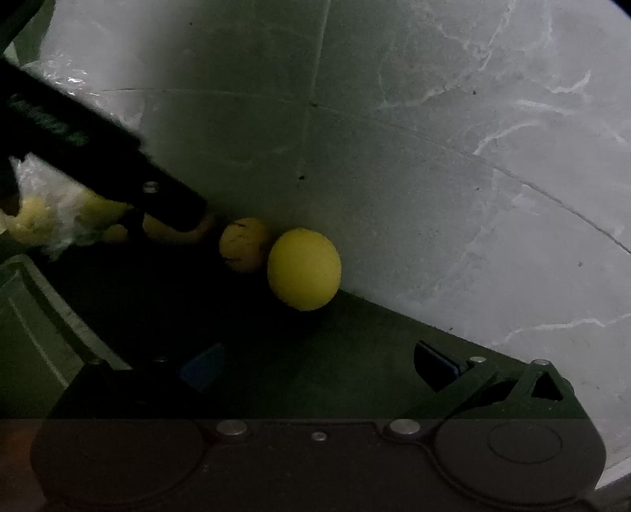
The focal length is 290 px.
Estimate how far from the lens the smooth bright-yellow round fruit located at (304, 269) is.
About 20.3cm.
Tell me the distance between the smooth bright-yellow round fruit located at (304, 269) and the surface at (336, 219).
I'd say 5.1cm.
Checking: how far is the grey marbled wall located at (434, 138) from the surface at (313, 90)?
Close to 8.6cm.
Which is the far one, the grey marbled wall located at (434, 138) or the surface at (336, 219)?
The surface at (336, 219), by depth.
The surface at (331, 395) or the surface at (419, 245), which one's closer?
The closer one is the surface at (331, 395).
